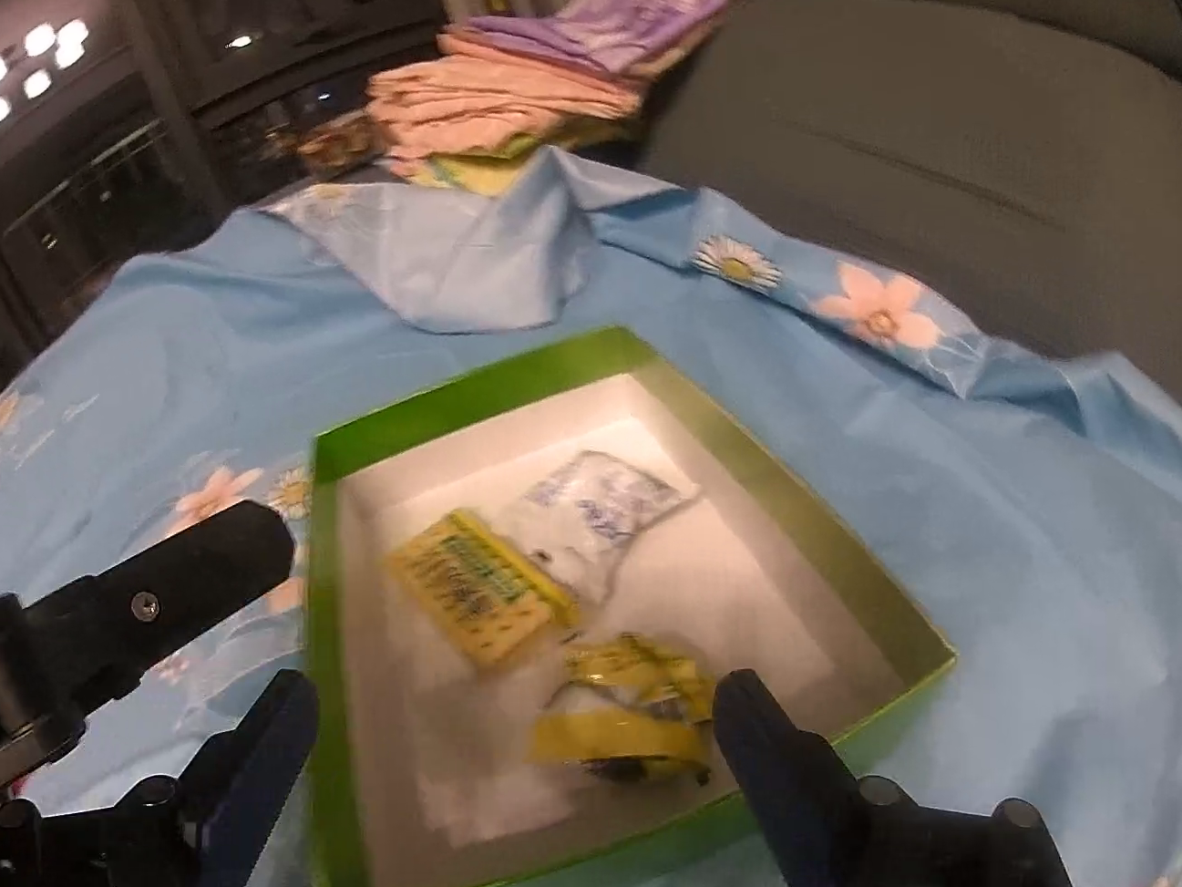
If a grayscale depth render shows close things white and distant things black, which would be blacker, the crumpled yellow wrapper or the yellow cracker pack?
the yellow cracker pack

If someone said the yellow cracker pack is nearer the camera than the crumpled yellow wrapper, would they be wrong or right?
wrong

